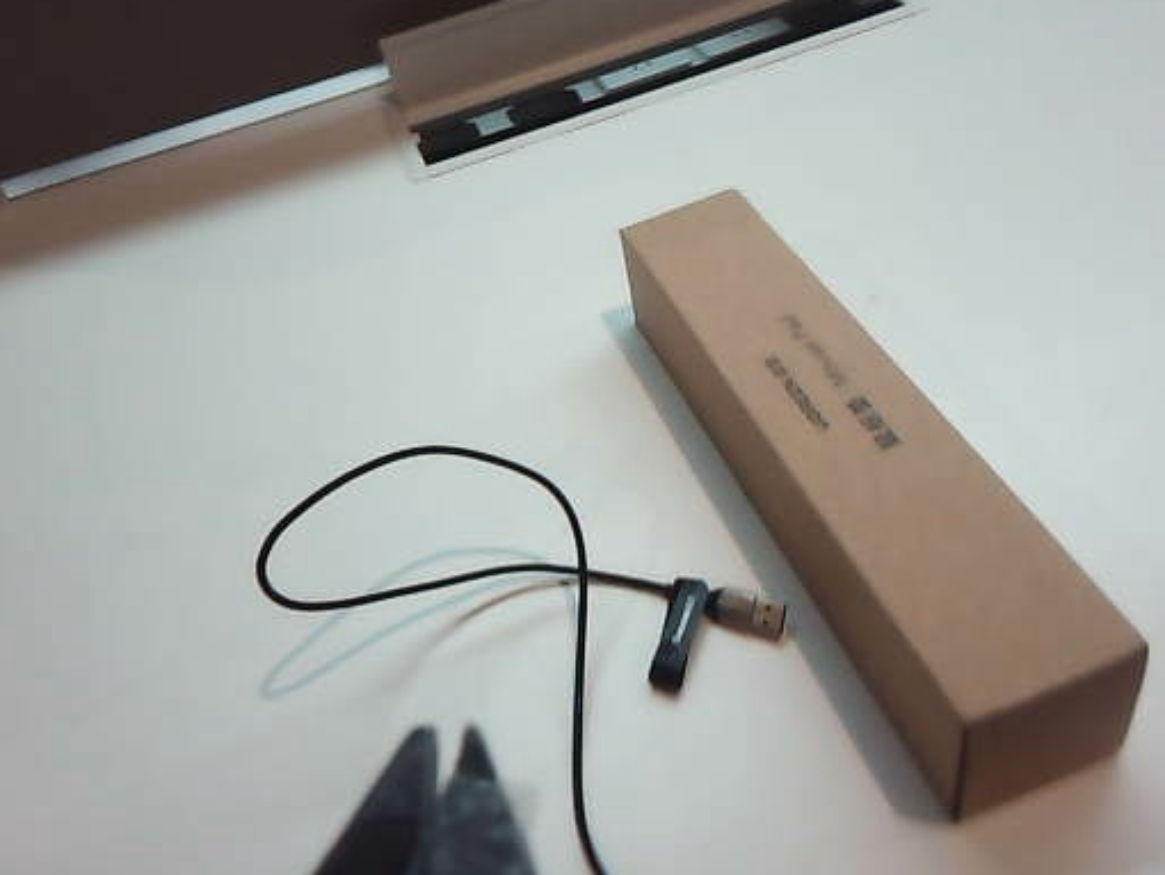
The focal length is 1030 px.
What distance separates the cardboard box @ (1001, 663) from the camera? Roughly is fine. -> 33 centimetres
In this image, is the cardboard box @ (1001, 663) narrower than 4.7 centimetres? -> No
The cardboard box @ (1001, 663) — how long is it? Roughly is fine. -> 30 centimetres
